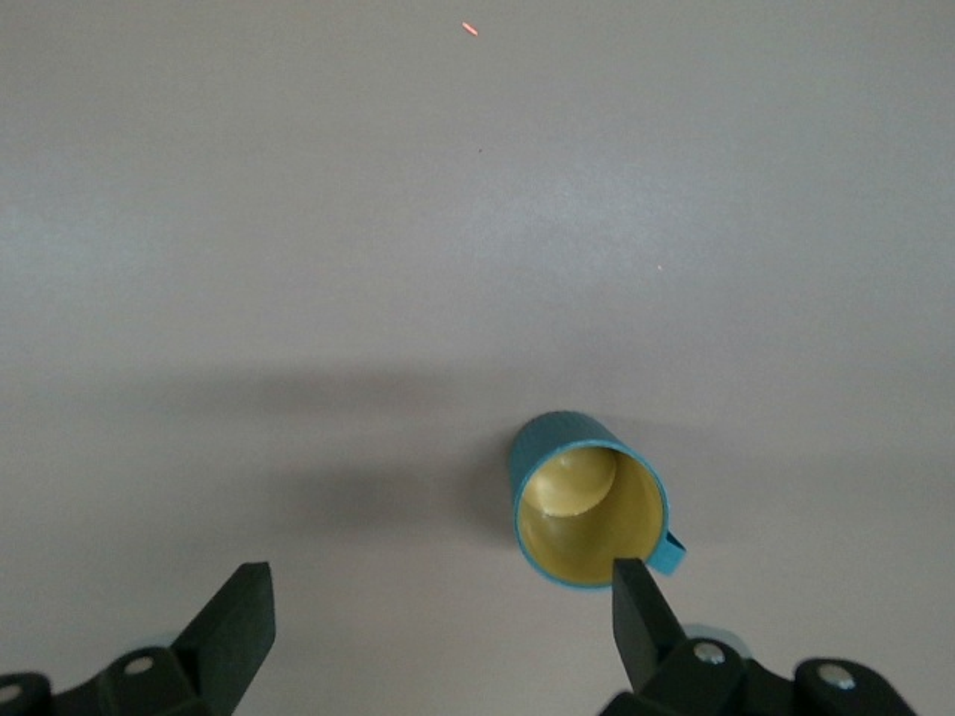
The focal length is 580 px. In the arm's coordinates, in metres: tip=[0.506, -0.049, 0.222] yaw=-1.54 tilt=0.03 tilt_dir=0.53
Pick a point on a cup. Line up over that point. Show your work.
Cup: at (588, 498)
Spot straight below the gripper: (466, 418)
Gap right in the image ≈ 0.081 m
Gap up in the image ≈ -0.054 m
Image right, in the arm's axes = (cos(yaw), sin(yaw)) = (cos(-1.54), sin(-1.54)) = (0.031, -1.000)
Image up, in the arm's axes = (-sin(yaw), cos(yaw)) = (1.000, 0.031)
Move = gap right · image right + gap up · image up = 0.081 · (0.031, -1.000) + (-0.054) · (1.000, 0.031) = (-0.051, -0.083) m
New position = tip + move = (0.506, -0.049) + (-0.051, -0.083) = (0.455, -0.132) m
Distance to move = √((-0.051)² + (-0.083)²) = 0.097 m
Lined up to begin with (within 0.02 m)? 0.097 ≥ 0.02, so no
